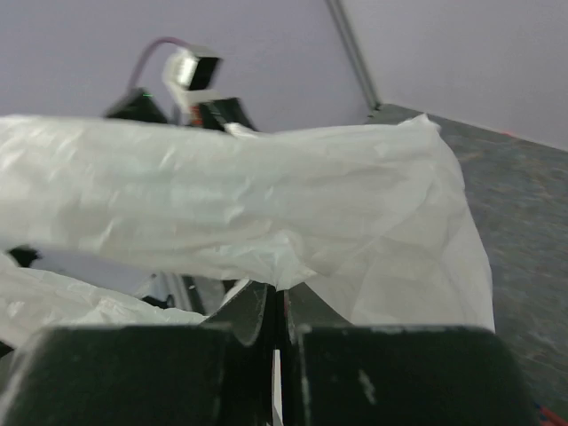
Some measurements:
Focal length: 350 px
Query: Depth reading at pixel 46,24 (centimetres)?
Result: From the lens, pixel 46,24 is about 64 cm away.
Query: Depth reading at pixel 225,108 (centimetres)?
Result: From the lens, pixel 225,108 is about 39 cm away.
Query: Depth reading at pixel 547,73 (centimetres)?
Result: From the lens, pixel 547,73 is about 53 cm away.
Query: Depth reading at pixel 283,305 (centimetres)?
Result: From the lens, pixel 283,305 is about 9 cm away.
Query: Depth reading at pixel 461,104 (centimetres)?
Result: From the lens, pixel 461,104 is about 73 cm away.
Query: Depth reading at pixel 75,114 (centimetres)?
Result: From the lens, pixel 75,114 is about 72 cm away.
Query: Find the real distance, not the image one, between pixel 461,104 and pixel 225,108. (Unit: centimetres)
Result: Measured point to point, pixel 461,104 and pixel 225,108 are 57 cm apart.
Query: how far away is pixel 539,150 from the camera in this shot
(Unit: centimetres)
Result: Pixel 539,150 appears at a camera distance of 62 cm.
